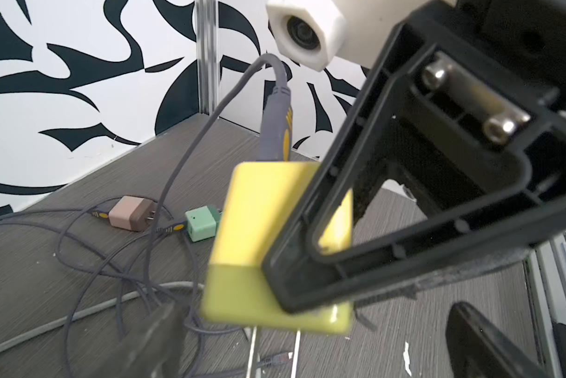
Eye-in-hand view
The planar move that aligns the end effector with the yellow charger cube at (255, 225) is seventeen millimetres left and twenty-two millimetres up.
The axial distance from the jaws to the yellow charger cube at (255, 225) is seventeen millimetres.
